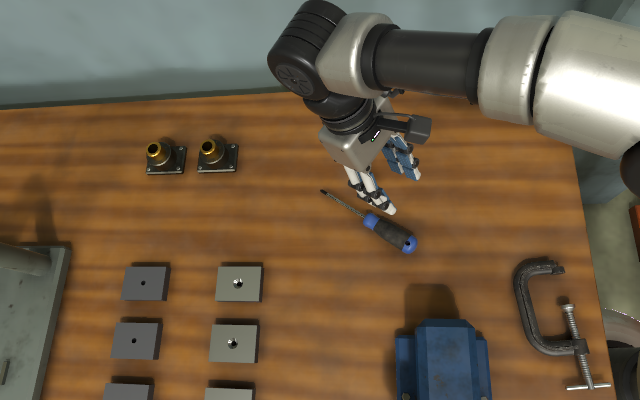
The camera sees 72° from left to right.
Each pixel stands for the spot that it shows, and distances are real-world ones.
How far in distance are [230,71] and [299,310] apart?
0.63 m

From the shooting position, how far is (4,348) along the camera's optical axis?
2.583ft

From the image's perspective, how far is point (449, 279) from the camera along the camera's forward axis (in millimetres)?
737

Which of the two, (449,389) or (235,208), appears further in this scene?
(235,208)

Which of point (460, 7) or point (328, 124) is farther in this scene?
point (460, 7)

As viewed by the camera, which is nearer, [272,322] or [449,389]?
[449,389]

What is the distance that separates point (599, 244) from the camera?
152.9cm

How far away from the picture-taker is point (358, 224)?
0.79 meters

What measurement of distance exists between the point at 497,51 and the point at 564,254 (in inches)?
21.51

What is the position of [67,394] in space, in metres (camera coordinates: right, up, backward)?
(-0.445, -0.342, -0.773)

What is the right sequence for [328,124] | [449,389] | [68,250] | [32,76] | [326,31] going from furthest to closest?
1. [32,76]
2. [68,250]
3. [449,389]
4. [328,124]
5. [326,31]

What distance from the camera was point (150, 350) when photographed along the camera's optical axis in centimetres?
75.6

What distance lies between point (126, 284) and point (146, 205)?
6.31 inches

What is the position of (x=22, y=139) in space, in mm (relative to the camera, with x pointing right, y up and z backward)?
(-662, 135, -977)

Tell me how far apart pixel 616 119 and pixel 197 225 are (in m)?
0.72

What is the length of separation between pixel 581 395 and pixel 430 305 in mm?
248

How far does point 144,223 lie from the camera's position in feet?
2.82

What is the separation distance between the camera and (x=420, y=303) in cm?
73.2

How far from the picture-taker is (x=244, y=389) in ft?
2.33

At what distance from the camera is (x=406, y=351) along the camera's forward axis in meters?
0.69

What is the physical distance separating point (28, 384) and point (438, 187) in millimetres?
796

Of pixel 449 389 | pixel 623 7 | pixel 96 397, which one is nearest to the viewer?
pixel 449 389

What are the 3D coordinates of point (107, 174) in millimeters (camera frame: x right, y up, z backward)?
(-442, 53, -912)
